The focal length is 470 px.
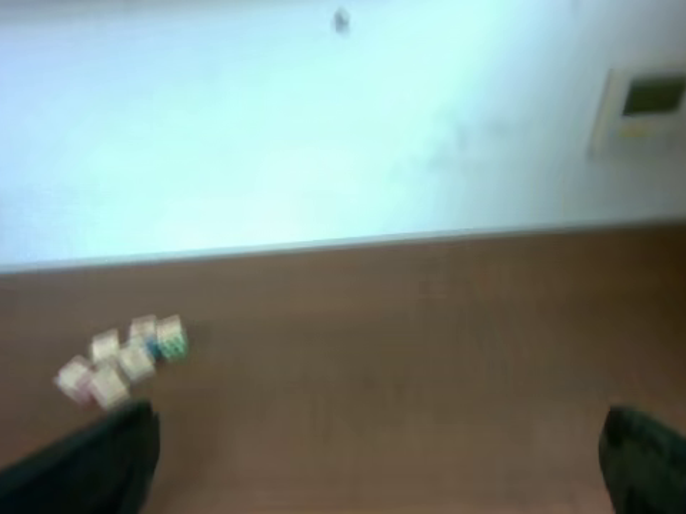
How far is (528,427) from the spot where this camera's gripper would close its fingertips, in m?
0.461

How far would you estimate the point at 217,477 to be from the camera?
48.3 cm

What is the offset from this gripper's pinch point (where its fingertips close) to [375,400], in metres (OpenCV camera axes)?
(0.031, 0.130, 0.437)

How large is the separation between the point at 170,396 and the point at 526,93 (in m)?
0.590

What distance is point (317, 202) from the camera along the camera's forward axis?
2.360 ft

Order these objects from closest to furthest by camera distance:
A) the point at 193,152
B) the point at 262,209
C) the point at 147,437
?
the point at 147,437, the point at 193,152, the point at 262,209

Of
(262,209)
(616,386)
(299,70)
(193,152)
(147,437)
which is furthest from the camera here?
(262,209)

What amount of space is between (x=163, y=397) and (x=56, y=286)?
31.1 centimetres

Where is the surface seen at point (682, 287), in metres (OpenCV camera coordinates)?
(0.476, 0.043, 0.611)

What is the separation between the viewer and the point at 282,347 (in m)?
0.604

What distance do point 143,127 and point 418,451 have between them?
53.5cm

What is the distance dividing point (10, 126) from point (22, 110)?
33 millimetres

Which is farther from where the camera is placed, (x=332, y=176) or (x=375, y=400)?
(x=332, y=176)

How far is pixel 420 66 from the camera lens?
1.892 feet

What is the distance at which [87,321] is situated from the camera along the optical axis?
0.674 metres

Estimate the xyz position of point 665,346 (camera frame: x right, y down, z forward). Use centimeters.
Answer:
(39.9, 11.1, 54.2)

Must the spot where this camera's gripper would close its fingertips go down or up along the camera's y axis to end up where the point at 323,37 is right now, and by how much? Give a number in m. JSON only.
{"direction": "up", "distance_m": 0.298}

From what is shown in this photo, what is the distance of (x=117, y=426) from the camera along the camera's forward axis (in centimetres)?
8.4

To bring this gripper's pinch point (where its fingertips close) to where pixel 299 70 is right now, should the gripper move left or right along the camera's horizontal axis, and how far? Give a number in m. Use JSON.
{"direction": "left", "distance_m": 0.061}

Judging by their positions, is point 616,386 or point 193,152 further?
point 193,152

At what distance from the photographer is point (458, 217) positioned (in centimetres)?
73.8

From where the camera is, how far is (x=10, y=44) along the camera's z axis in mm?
570

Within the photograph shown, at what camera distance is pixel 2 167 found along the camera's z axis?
0.678m

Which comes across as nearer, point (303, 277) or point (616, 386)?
point (616, 386)

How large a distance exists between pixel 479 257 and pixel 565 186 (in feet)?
0.574

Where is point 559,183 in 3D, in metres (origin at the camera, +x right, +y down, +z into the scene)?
(0.334, -0.114, 0.690)

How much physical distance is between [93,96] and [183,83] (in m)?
0.118
